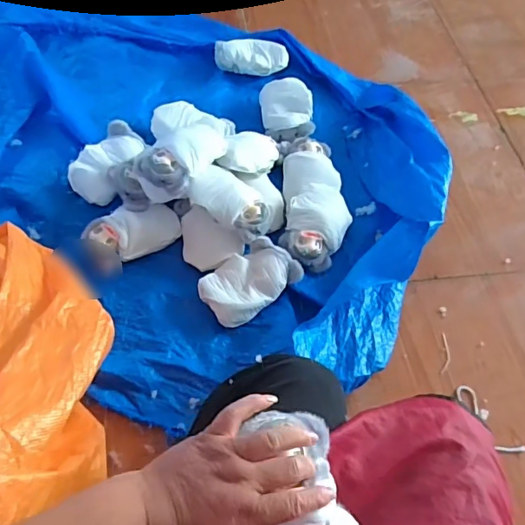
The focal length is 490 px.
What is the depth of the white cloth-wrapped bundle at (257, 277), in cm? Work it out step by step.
Endpoints: (211, 311), (286, 251)
Physical size ≈ 17.9 cm
Size in the image = √((286 − 211)² + (311 − 251)²) = 96 px
Depth = focal length × physical size / size in the image = 490 × 17.9 / 96 = 91.4 cm
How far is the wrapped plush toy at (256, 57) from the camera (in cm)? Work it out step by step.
Endpoints: (214, 52), (288, 62)
Physical size ≈ 19.4 cm
Size in the image = √((288 − 214)² + (62 − 52)²) = 75 px
Depth = focal length × physical size / size in the image = 490 × 19.4 / 75 = 126.7 cm
